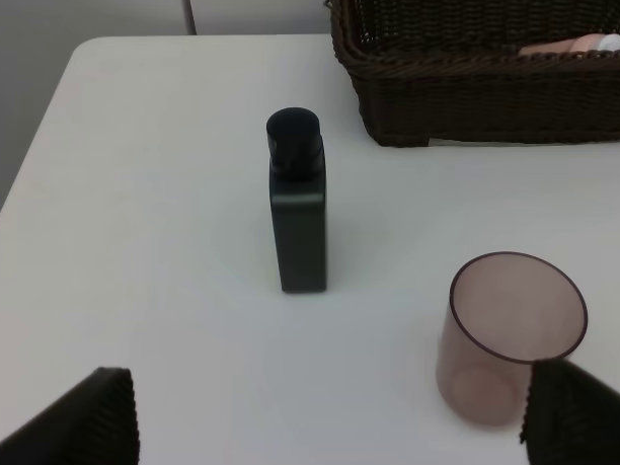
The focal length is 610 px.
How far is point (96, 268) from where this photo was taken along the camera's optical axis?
0.459m

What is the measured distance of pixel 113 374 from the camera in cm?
11.5

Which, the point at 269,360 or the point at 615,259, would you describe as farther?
the point at 615,259

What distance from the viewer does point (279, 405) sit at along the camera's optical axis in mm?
385

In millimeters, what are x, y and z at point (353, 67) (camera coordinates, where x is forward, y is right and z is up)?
(454, 32, 122)

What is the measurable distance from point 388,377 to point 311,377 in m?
0.049

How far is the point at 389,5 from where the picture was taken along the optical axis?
0.598m

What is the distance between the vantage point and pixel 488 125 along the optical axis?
1.649 feet

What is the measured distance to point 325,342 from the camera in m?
0.413

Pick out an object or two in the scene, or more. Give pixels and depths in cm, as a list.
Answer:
- pump bottle (297, 203): 35.4 cm

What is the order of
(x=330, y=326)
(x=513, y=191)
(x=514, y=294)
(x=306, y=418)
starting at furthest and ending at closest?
(x=513, y=191) > (x=330, y=326) > (x=306, y=418) > (x=514, y=294)

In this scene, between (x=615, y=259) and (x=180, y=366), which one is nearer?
(x=180, y=366)

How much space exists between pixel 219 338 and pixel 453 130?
25.6cm

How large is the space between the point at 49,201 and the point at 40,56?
0.276 m

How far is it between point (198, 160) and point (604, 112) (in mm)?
332

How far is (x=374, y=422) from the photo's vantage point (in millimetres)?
376

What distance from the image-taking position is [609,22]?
58.3 cm

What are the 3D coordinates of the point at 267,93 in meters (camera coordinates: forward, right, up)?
(0.587, -0.040, 0.132)
